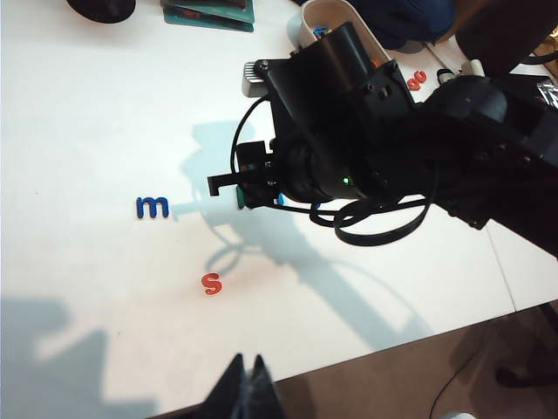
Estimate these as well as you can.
What's the distance from my viewpoint to the spot at (86, 295)?
(a) 9.2 centimeters (b) 82.1 centimeters (c) 39.5 centimeters (d) 19.0 centimeters
(c) 39.5 centimeters
If I drew a straight line from the spot at (214, 208) to the spot at (283, 168), how long would it be?
(a) 3.8 centimeters (b) 38.8 centimeters (c) 17.9 centimeters (d) 8.3 centimeters
(c) 17.9 centimeters
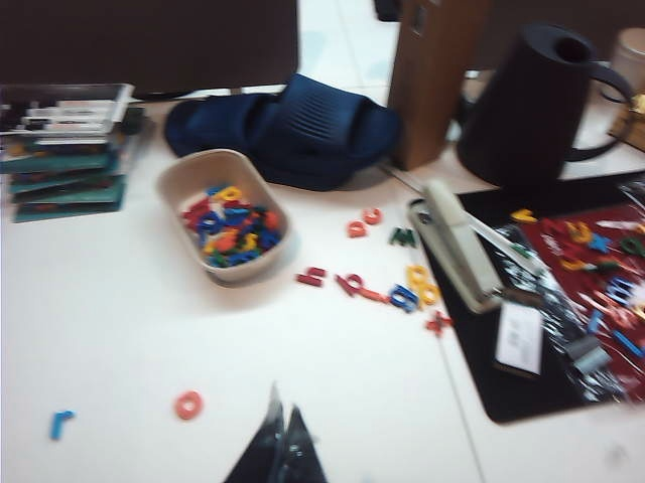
What's the distance from my viewpoint to the spot at (299, 192)?
(a) 36.4 centimeters (b) 60.1 centimeters
(b) 60.1 centimeters
If I drew a straight line from the spot at (290, 332) to the spot at (102, 141), how long would it be?
(a) 56.3 centimeters (b) 33.6 centimeters (c) 20.1 centimeters (d) 94.2 centimeters
(b) 33.6 centimeters
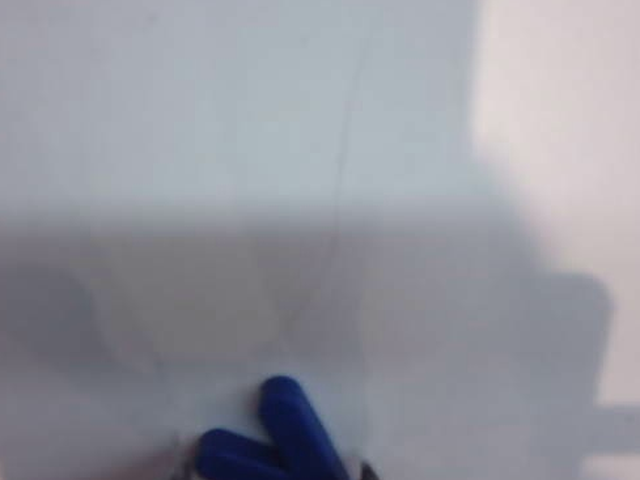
What's the distance from my viewpoint to the spot at (551, 160)?
(a) 8.6 centimeters (b) 5.2 centimeters
(a) 8.6 centimeters
If I drew a straight line from the spot at (169, 454) to the spot at (275, 427), how long would it be?
(a) 2.1 centimeters (b) 4.6 centimeters
(a) 2.1 centimeters
